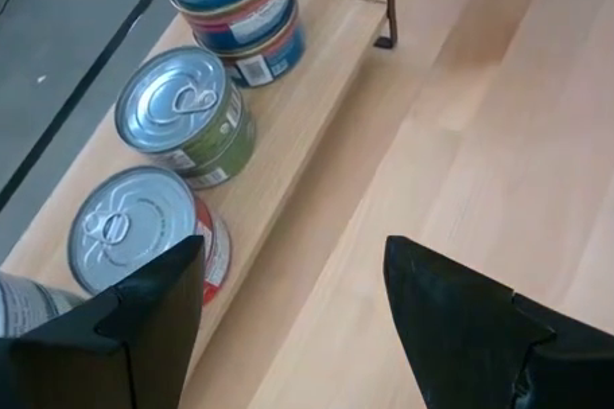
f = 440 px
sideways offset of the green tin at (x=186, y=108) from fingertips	5 centimeters left
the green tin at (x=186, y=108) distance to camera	29 centimeters
